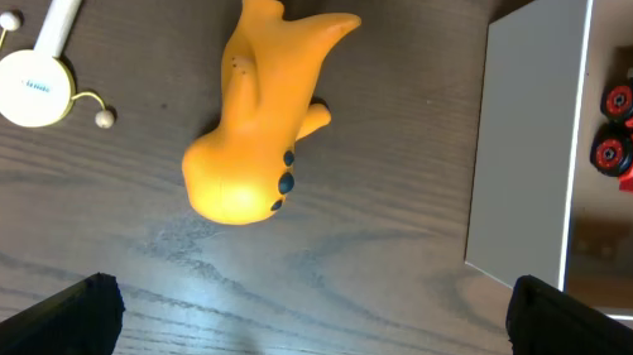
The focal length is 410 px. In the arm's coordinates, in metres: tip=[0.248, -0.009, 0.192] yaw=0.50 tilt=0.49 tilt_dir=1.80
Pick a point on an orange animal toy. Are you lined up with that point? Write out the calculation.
Orange animal toy: at (239, 158)
Spot straight below the gripper: (271, 212)
Offset right in the image ≈ -0.018 m
Offset up in the image ≈ 0.032 m
Image right, in the arm's axes = (cos(yaw), sin(yaw)) = (cos(0.50), sin(0.50)) = (0.878, 0.479)
Image up, in the arm's axes = (-sin(yaw), cos(yaw)) = (-0.479, 0.878)
Move = offset right × image right + offset up × image up = -0.018 × (0.878, 0.479) + 0.032 × (-0.479, 0.878) = (-0.031, 0.019) m
Target = tip + move = (0.248, -0.009) + (-0.031, 0.019) = (0.217, 0.010) m
Distance to move = √((-0.031)² + 0.019²) = 0.036 m
Lined up (within 0.02 m)? 0.036 ≥ 0.02, so no
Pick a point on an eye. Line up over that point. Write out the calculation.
Eye: at (287, 181)
Spot straight below the gripper: (271, 212)
Offset right in the image ≈ 0.010 m
Offset up in the image ≈ 0.018 m
Image right, in the arm's axes = (cos(yaw), sin(yaw)) = (cos(0.50), sin(0.50)) = (0.878, 0.479)
Image up, in the arm's axes = (-sin(yaw), cos(yaw)) = (-0.479, 0.878)
Move = offset right × image right + offset up × image up = 0.010 × (0.878, 0.479) + 0.018 × (-0.479, 0.878) = (0.000, 0.021) m
Target = tip + move = (0.248, -0.009) + (0.000, 0.021) = (0.248, 0.012) m
Distance to move = √(0.000² + 0.021²) = 0.021 m
Lined up before moving (within 0.02 m)? 0.021 ≥ 0.02, so no
